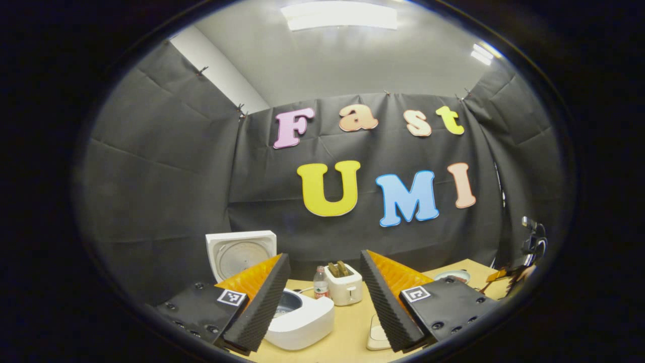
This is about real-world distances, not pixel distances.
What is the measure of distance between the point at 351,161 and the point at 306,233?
0.518m

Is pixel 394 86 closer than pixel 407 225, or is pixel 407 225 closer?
pixel 407 225

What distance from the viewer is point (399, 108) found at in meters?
0.922

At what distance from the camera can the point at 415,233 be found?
29.23 inches

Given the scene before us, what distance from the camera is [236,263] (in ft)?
1.394

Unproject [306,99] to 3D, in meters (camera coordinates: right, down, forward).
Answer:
(-0.287, -1.685, 2.452)

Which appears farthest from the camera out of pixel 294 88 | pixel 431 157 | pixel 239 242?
pixel 294 88

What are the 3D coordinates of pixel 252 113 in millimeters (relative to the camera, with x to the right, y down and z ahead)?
(-625, -704, 1201)

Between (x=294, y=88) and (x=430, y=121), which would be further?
(x=294, y=88)

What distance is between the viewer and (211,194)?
0.829 meters

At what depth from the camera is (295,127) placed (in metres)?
1.047

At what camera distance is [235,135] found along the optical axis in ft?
3.667

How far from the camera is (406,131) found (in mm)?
871

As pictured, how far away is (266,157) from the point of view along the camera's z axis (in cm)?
101.7

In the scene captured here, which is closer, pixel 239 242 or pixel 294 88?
pixel 239 242

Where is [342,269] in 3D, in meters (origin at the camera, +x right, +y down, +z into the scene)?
(0.088, 0.435, 0.620)

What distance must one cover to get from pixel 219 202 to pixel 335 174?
0.770 metres

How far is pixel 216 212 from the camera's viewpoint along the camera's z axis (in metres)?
0.848

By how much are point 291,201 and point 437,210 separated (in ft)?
2.785

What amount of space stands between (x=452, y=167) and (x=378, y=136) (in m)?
0.533

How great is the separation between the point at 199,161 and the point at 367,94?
127.2 centimetres

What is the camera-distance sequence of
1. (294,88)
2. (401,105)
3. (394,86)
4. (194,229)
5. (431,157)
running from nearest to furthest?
(194,229)
(431,157)
(401,105)
(394,86)
(294,88)

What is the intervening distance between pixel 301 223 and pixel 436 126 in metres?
1.127
